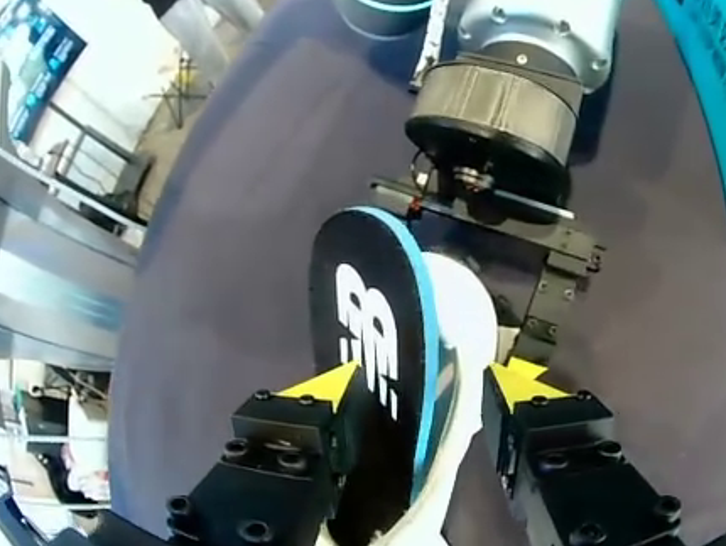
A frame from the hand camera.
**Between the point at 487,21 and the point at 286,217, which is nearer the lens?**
the point at 487,21

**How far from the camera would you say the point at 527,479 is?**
6.6 cm

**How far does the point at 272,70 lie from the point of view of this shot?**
42.5 cm

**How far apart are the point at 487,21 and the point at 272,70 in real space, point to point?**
36.9 cm

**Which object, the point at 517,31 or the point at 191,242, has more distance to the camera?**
the point at 191,242

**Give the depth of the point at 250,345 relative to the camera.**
29.9 cm

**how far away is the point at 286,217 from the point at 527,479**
29.6 cm

